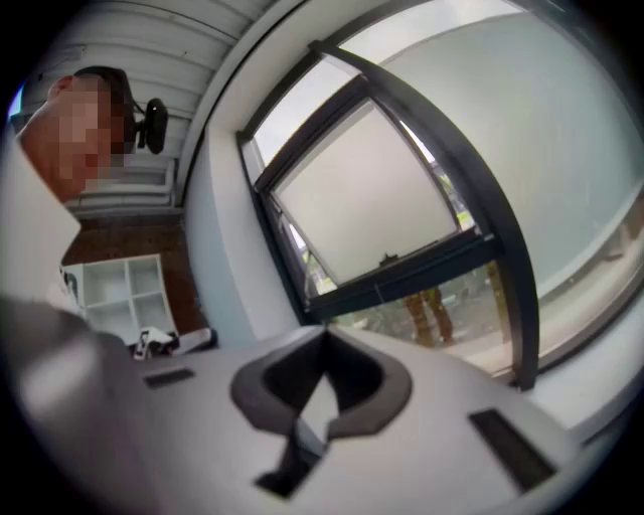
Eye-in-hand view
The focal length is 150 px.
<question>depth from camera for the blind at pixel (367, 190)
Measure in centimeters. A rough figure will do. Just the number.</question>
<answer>74</answer>
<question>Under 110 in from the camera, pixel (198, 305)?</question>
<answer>yes</answer>
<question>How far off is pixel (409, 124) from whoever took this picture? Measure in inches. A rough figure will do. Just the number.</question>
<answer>17</answer>
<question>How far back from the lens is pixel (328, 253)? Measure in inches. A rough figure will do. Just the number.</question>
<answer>39</answer>
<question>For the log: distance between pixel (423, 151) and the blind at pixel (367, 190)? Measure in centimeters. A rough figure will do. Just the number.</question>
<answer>33</answer>
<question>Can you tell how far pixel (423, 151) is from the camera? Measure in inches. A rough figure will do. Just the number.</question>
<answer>21</answer>
